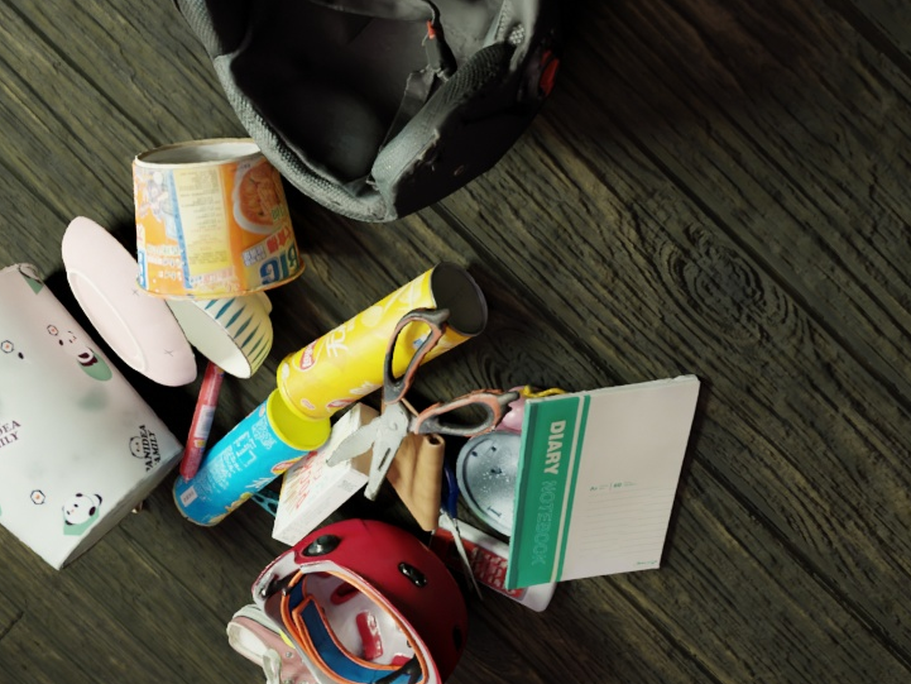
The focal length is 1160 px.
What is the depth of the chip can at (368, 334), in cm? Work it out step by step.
Edge pixels: (285, 402), (479, 286)
Real span across the line of sight ≈ 20.4 cm
Apparent span = √((479 - 285)² + (402 - 286)²) = 226 px
Distance = focal length · real span / apparent span = 1160 · 20.4 / 226 = 104.7 cm
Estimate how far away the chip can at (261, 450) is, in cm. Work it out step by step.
Edge pixels: (186, 517), (300, 414)
Real span across the line of sight ≈ 16.1 cm
Apparent span = √((300 - 186)² + (517 - 414)²) = 154 px
Distance = focal length · real span / apparent span = 1160 · 16.1 / 154 = 121.3 cm
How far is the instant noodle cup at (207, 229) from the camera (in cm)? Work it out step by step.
Edge pixels: (134, 218), (291, 218)
Real span across the line of sight ≈ 13.7 cm
Apparent span = 291 - 134 = 157 px
Distance = focal length · real span / apparent span = 1160 · 13.7 / 157 = 101.2 cm
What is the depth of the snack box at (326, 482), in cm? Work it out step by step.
Edge pixels: (377, 412), (275, 516)
Real span across the line of sight ≈ 14.6 cm
Apparent span = √((377 - 275)² + (516 - 412)²) = 146 px
Distance = focal length · real span / apparent span = 1160 · 14.6 / 146 = 116.0 cm
